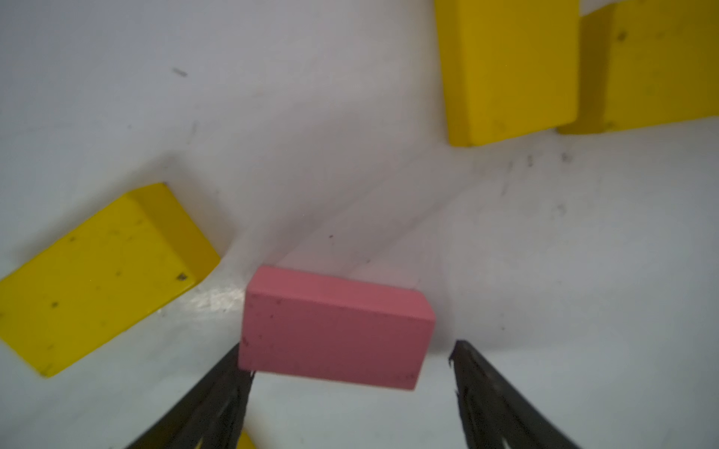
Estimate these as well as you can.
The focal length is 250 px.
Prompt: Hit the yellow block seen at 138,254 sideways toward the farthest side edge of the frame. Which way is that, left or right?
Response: Right

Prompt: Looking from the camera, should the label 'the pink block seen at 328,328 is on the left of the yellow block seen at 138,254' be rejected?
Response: Yes

